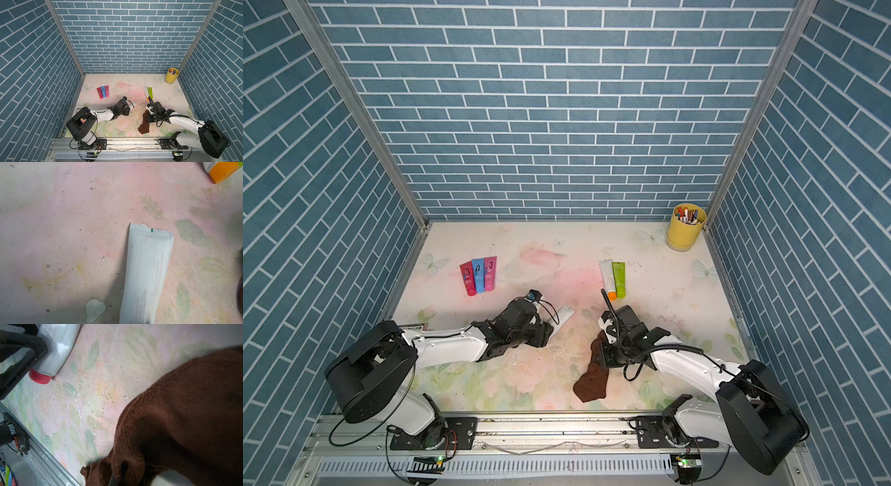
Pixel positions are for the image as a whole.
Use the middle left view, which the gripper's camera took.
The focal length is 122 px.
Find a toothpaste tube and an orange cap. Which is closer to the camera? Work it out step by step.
Toothpaste tube: pixel (147, 275), depth ≈ 11.9 cm
Orange cap: pixel (223, 168), depth ≈ 16.7 cm
Depths: 11.9 < 16.7
Closer: toothpaste tube
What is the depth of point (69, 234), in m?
0.123
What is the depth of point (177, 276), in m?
0.137
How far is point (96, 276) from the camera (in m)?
0.120
